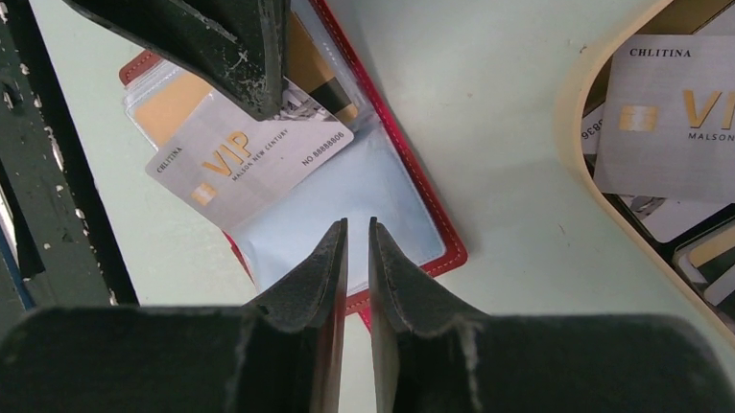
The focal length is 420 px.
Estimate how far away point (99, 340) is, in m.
0.032
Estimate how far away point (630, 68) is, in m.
0.136
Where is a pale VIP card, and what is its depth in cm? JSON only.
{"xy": [681, 145], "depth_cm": 13.8}
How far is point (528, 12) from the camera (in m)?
0.163
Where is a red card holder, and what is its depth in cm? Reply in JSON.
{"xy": [452, 260], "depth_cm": 18.8}
